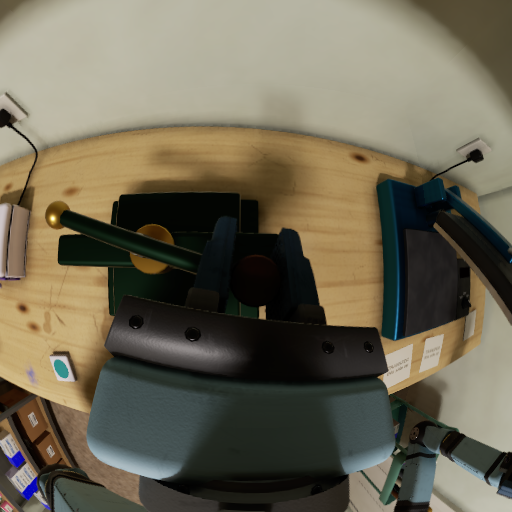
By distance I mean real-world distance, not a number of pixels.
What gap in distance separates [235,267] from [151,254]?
8.7cm

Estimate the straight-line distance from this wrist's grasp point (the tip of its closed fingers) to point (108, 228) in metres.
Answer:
0.12

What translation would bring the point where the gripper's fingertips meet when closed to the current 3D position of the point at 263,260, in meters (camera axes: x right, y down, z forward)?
(0.005, 0.007, -0.033)

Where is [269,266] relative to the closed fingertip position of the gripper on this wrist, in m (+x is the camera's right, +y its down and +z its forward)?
(0.008, 0.010, -0.033)

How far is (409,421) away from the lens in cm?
80.2

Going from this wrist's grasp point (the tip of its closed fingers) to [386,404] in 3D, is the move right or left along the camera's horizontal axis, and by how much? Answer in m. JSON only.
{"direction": "right", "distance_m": 0.045}

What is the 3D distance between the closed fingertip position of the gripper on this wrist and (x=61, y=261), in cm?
22.3

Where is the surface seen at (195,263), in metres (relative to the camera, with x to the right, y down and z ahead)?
(-0.044, 0.005, 0.154)

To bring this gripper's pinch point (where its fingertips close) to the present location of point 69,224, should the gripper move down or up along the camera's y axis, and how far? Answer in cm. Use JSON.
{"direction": "up", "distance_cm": 2.2}

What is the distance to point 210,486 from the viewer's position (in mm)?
30

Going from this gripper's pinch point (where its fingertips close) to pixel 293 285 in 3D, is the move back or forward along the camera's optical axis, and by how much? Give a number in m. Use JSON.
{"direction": "back", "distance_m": 0.040}

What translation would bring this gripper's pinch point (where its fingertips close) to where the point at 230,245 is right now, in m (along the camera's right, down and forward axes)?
(-0.010, 0.001, -0.032)

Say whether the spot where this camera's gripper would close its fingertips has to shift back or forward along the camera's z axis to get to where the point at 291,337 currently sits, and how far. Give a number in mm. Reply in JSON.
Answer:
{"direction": "back", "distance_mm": 66}

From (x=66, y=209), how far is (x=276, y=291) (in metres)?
0.19

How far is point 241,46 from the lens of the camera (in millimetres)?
196

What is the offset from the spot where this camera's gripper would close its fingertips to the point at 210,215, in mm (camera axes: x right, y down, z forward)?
(-62, -52, 169)

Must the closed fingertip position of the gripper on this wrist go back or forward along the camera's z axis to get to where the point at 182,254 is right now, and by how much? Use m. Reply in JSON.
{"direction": "forward", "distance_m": 0.022}

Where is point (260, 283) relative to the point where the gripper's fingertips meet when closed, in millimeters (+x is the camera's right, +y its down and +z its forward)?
(4, 18, -34)

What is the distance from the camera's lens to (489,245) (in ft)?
0.70
